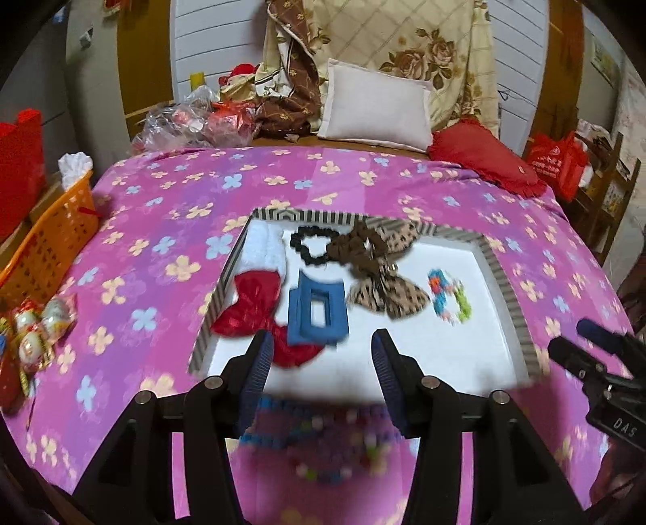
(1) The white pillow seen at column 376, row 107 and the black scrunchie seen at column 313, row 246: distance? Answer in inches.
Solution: 26.8 in or so.
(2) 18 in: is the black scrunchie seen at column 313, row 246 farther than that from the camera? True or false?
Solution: False.
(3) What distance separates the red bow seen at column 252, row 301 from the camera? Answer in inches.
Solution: I'd estimate 8.8 in.
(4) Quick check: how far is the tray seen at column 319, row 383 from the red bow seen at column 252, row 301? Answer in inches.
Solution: Best guess: 3.8 in.
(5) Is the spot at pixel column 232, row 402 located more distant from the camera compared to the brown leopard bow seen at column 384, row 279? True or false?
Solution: False.
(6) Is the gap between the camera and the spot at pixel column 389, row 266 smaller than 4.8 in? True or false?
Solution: False.
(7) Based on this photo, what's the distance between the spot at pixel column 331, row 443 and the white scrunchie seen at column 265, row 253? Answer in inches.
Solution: About 7.5 in, straight-line.
